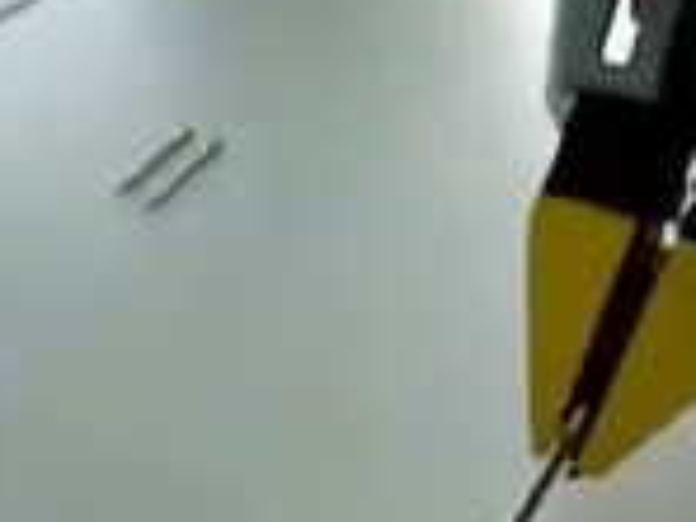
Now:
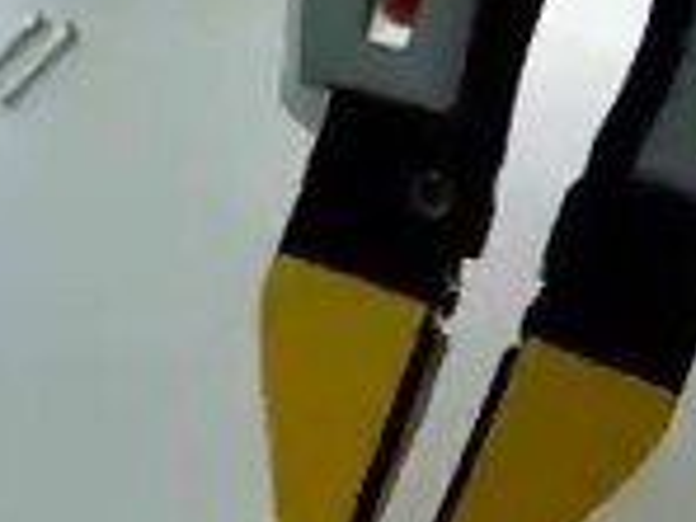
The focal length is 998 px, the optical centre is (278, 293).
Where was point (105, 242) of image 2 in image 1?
[228, 342]
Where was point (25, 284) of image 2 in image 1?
[154, 373]
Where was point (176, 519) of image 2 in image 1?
out of view
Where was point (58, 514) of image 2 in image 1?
out of view
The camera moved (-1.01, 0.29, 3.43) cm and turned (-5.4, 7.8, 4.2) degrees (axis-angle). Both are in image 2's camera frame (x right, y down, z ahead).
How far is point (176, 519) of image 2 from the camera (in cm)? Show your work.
Same point in image 1: out of view, so can't triangulate
Estimated depth ≈ 20.2 cm
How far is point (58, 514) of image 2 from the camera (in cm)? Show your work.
Same point in image 1: out of view, so can't triangulate
Estimated depth ≈ 20.4 cm
